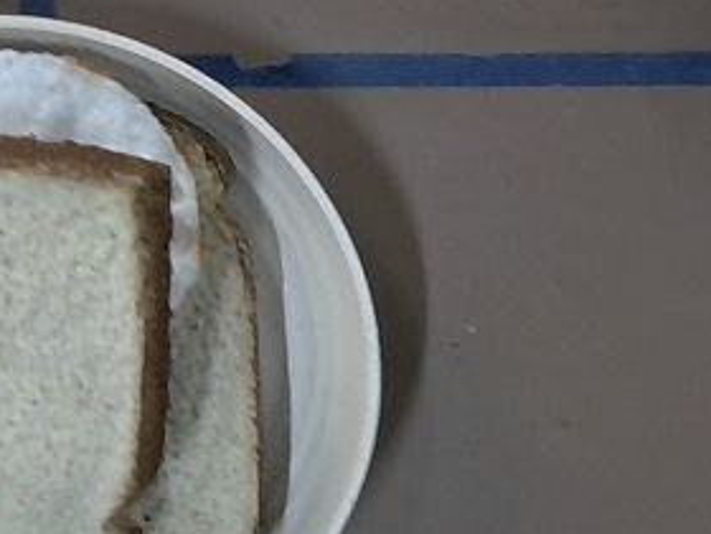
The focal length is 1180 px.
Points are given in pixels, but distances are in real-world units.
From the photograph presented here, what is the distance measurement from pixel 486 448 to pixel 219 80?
0.449 ft

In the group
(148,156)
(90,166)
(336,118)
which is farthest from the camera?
(336,118)

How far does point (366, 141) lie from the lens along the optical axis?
0.344 m

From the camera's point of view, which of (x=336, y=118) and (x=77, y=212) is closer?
(x=77, y=212)

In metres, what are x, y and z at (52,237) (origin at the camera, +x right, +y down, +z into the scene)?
(-0.075, -0.008, 0.304)

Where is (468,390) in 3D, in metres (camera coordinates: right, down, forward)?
(0.034, 0.037, 0.362)

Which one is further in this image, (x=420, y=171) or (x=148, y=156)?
(x=420, y=171)

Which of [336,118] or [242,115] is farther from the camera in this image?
[336,118]

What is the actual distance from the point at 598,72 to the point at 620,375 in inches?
3.65

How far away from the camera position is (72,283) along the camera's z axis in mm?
310

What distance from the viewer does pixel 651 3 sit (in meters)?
0.328

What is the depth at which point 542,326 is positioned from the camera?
355mm

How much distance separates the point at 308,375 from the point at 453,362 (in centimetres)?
4.4

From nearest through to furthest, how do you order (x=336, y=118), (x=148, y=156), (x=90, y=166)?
(x=90, y=166) → (x=148, y=156) → (x=336, y=118)

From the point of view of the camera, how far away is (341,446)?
0.344 metres

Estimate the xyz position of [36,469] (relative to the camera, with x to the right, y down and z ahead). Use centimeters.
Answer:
(-8.5, 5.4, 33.7)

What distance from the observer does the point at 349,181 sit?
34.7cm

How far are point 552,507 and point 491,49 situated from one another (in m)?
0.143

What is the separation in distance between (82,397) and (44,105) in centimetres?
7.8

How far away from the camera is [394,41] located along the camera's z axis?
1.100 ft

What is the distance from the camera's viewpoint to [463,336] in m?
0.357

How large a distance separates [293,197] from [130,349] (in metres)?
0.058

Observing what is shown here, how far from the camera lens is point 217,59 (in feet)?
1.116
